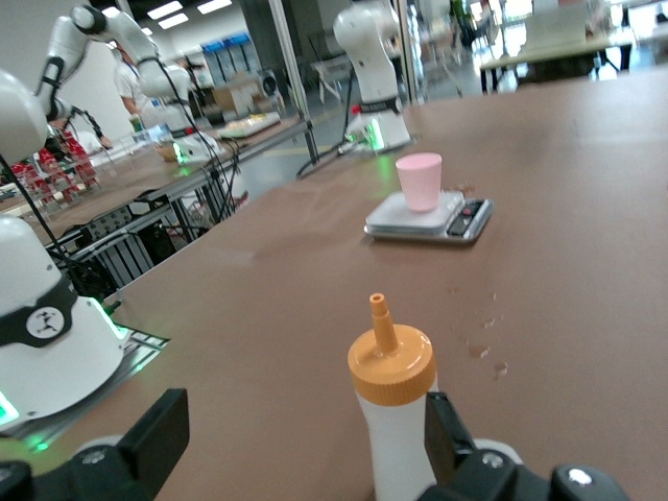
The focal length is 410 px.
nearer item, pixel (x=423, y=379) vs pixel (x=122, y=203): pixel (x=423, y=379)
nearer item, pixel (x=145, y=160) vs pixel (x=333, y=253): pixel (x=333, y=253)
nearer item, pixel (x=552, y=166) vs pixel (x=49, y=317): pixel (x=49, y=317)
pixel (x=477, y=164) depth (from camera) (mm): 953
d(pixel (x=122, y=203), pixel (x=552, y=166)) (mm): 1328
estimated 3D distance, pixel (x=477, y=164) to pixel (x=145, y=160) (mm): 1784
